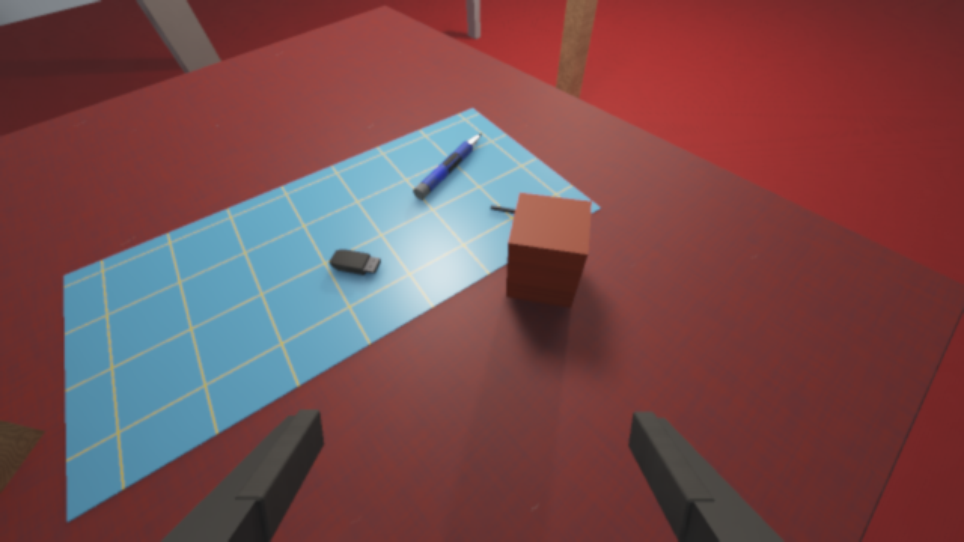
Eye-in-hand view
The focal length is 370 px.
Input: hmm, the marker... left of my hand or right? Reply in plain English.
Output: In this image, the marker sits on the gripper's left.
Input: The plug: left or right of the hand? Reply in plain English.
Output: In this image, the plug sits on the gripper's left.
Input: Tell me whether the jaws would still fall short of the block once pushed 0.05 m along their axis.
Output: yes
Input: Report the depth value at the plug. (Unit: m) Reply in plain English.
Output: In camera coordinates, the plug has a depth of 0.294 m.
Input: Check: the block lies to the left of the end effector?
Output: no
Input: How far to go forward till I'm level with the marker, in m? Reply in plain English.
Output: Moving straight along its axis, the tool tip reaches the level of the marker after 0.275 m.
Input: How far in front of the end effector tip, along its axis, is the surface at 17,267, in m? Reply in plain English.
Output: The approach-axis offset between the TCP and the surface at 17,267 is 0.213 m.
